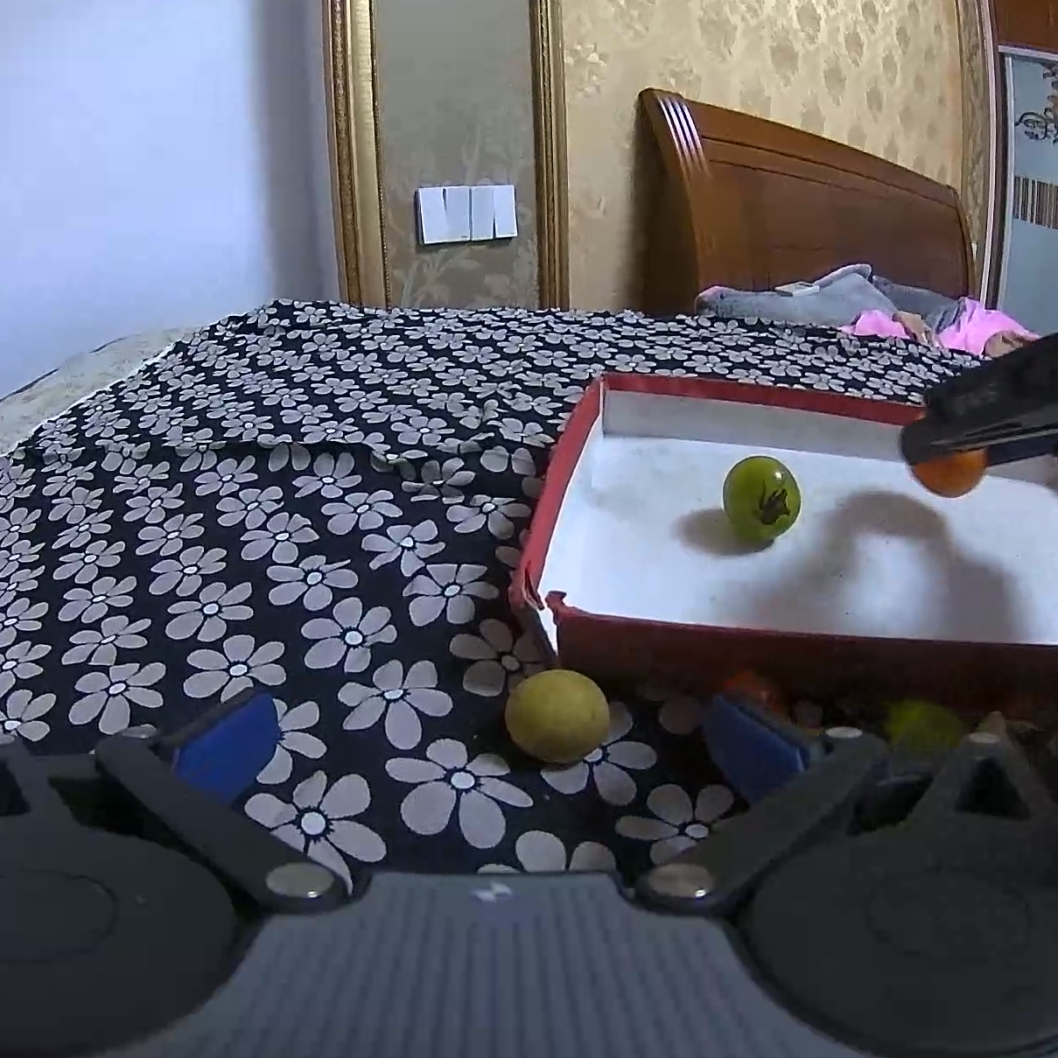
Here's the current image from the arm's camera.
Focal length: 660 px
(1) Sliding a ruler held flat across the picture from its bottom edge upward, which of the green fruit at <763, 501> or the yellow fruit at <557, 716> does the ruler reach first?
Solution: The yellow fruit.
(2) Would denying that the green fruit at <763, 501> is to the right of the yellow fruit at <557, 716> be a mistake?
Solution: Yes.
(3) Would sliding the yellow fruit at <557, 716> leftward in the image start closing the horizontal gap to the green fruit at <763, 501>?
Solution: No.
